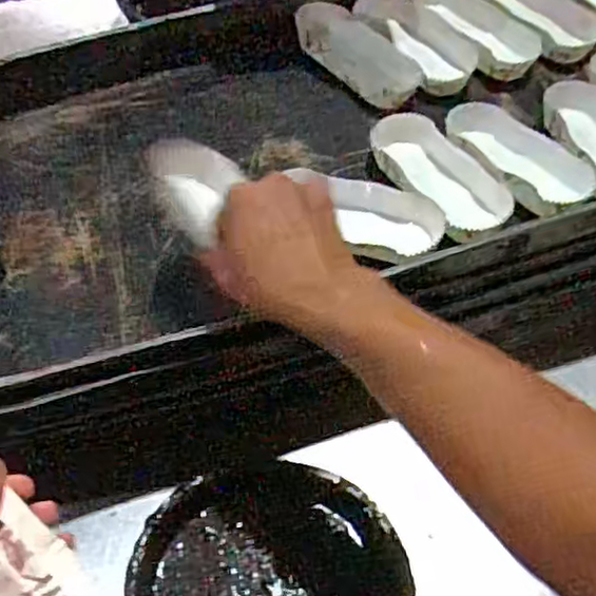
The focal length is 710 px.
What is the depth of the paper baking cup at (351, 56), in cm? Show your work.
Edge pixels: (299, 8), (410, 97)
True size: about 14.5 cm
Size in pixels = sqrt((410 - 299)^2 + (97 - 8)^2) = 142 px
Depth = focal length * true size / size in pixels = 710 * 14.5 / 142 = 72.5 cm
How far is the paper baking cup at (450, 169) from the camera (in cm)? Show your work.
Edge pixels: (381, 118), (498, 227)
True size: about 14.1 cm
Size in pixels = sqrt((498 - 381)^2 + (227 - 118)^2) = 160 px
Depth = focal length * true size / size in pixels = 710 * 14.1 / 160 = 62.6 cm
